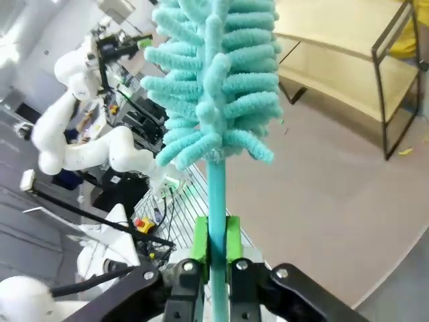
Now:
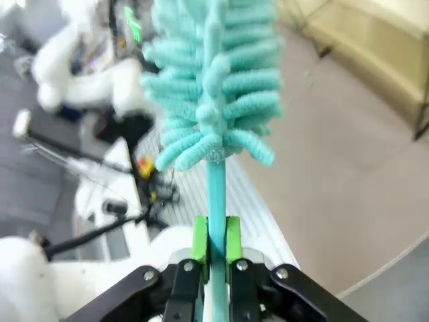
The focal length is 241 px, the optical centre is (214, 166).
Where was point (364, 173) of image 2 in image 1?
[345, 200]
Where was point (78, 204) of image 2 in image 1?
[80, 266]
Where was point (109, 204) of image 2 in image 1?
[109, 264]
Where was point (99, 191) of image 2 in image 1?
[99, 254]
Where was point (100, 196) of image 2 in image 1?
[100, 259]
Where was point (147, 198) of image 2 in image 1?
[146, 257]
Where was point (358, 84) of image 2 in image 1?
[328, 122]
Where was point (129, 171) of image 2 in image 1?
[127, 230]
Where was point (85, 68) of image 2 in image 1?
[79, 137]
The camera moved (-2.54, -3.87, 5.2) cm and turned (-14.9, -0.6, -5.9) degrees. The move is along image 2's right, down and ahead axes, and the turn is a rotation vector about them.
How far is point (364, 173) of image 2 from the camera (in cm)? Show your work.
Same point in image 1: (345, 200)
Lens distortion: too large to triangulate
Depth by eye ≈ 50.6 cm
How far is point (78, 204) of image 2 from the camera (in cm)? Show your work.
Same point in image 1: (80, 266)
Lens distortion: too large to triangulate
Depth by eye ≈ 138.8 cm
